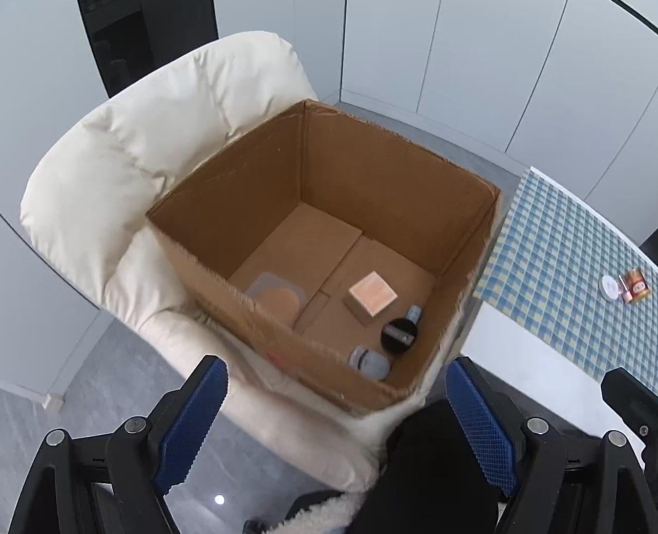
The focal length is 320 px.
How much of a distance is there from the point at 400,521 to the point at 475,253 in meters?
0.295

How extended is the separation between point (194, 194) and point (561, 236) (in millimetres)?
664

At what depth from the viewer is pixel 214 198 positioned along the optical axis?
1.188ft

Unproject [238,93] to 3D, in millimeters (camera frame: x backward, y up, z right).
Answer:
(-435, 278, -145)

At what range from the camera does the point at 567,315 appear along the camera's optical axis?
431mm

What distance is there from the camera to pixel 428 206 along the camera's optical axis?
1.361 feet

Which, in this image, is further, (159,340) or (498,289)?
(498,289)

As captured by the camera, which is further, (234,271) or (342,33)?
(342,33)

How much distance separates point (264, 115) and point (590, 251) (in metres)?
0.705

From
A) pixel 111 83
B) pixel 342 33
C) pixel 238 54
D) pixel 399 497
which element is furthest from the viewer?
pixel 342 33

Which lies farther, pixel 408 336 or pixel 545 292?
pixel 545 292

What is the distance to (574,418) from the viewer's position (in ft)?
1.111

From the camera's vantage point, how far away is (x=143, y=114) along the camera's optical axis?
0.338m

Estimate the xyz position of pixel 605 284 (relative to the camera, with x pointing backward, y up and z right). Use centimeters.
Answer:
(-44.8, -2.8, 55.1)

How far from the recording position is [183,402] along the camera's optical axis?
0.079 meters

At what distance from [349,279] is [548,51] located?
120.4 centimetres

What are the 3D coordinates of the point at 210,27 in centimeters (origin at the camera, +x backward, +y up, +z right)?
(-66.4, 69.2, -34.4)

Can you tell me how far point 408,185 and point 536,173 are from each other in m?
0.468

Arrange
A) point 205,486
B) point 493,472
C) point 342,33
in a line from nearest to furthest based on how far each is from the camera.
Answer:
point 493,472 → point 205,486 → point 342,33

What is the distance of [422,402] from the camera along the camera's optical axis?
430 mm

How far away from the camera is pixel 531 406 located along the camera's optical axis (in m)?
0.372

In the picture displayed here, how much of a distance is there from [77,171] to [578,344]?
0.779 meters

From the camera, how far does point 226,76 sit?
41.2 centimetres
